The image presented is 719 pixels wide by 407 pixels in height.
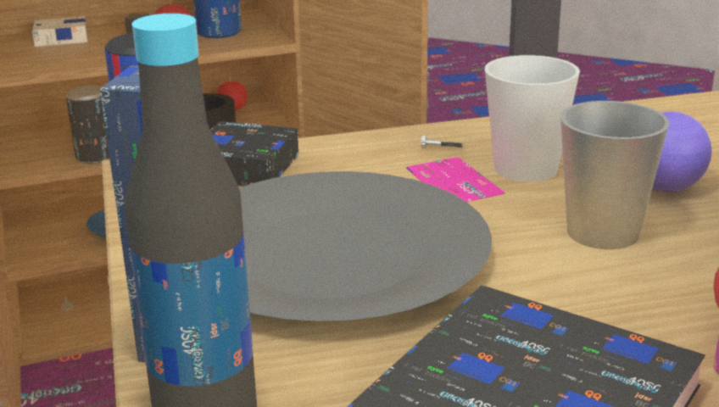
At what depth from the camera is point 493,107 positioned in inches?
32.86

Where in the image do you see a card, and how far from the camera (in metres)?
(456, 179), 0.856 metres

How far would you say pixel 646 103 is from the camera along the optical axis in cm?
102.2

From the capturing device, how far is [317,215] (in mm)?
790

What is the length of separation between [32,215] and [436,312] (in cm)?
142.5

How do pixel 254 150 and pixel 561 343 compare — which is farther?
pixel 254 150

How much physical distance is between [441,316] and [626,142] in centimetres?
18.0

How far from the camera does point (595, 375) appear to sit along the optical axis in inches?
22.04

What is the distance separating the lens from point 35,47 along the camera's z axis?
1.719 m

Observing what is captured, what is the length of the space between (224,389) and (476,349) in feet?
0.500

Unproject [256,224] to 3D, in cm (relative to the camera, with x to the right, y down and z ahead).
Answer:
(-8.1, 1.6, 77.3)

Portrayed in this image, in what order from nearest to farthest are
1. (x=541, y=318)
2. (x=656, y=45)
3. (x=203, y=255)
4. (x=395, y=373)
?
(x=203, y=255) < (x=395, y=373) < (x=541, y=318) < (x=656, y=45)

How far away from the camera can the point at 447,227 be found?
2.467 feet

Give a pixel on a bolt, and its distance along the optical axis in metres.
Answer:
(438, 143), 0.915 metres

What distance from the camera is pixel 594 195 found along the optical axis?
2.355 ft

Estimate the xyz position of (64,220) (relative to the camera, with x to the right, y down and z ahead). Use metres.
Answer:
(-0.567, 0.032, 1.893)

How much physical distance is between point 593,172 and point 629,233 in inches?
2.43

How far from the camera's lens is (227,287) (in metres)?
0.513

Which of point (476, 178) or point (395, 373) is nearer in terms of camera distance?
point (395, 373)
